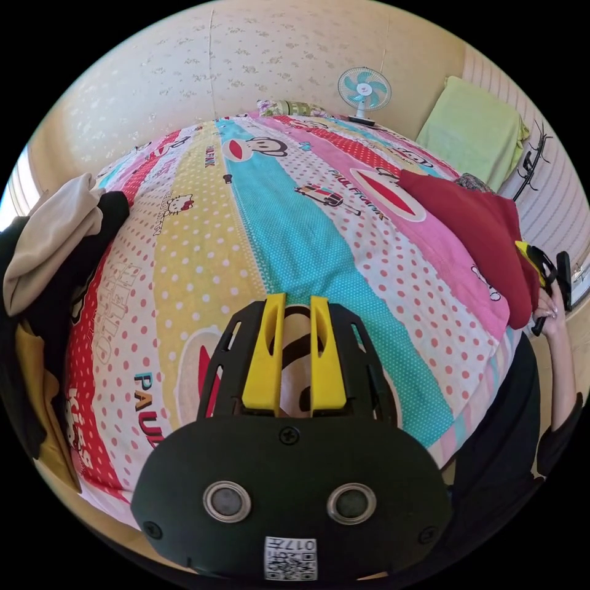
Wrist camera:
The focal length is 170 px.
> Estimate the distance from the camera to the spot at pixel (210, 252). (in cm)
~18.4 cm
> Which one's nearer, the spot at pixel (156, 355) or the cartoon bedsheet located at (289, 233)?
The spot at pixel (156, 355)
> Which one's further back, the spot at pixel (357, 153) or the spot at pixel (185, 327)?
The spot at pixel (357, 153)
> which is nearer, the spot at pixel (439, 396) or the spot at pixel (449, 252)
The spot at pixel (439, 396)
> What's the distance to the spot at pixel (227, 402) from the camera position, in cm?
~5.9 cm
